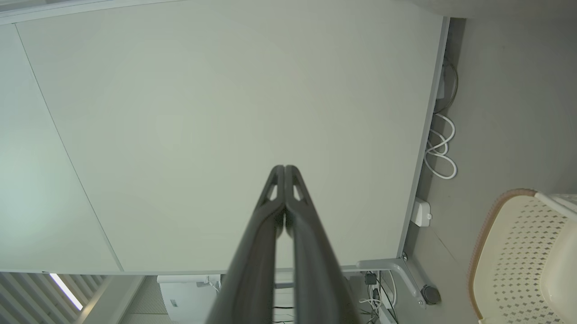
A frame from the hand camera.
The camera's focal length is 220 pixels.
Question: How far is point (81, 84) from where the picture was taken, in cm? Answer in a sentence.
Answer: The depth is 59.4 centimeters.

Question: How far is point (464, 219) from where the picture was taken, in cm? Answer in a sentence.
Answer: The depth is 61.3 centimeters.

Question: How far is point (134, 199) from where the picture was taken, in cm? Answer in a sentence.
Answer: The depth is 75.5 centimeters.

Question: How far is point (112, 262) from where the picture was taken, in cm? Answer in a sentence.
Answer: The depth is 88.8 centimeters.

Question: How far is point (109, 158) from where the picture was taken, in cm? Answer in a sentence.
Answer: The depth is 68.9 centimeters.

